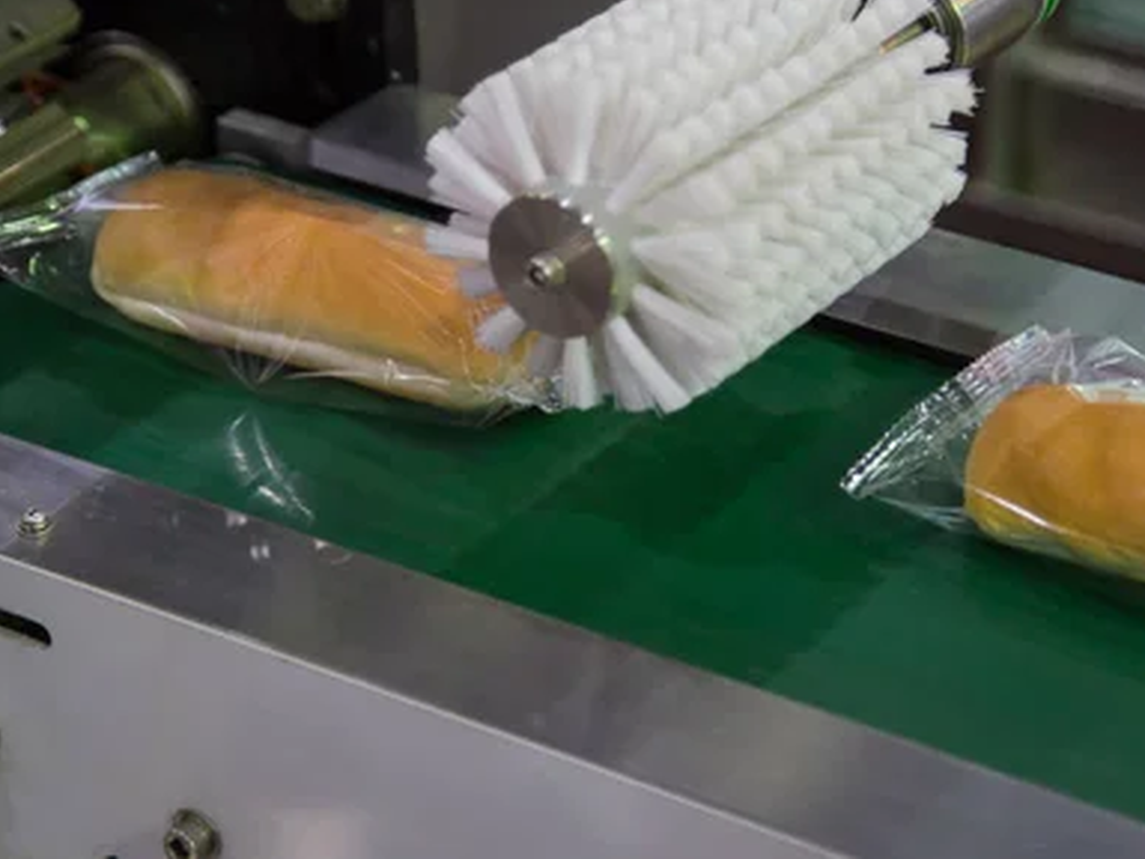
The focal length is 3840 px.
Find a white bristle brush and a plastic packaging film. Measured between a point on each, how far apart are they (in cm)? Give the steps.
White bristle brush: pixel (699, 165), depth: about 104.1 cm
Plastic packaging film: pixel (266, 287), depth: about 120.3 cm
Difference across the image: about 13.7 cm
Depth difference = 120.3 - 104.1 = 16.2 cm
Straight-line distance = sqrt(difference across the image^2 + depth difference^2) = sqrt(13.7^2 + 16.2^2) = 21.2 cm
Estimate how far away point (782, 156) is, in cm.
105.3
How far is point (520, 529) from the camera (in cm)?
113.8
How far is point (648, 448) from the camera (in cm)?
117.4
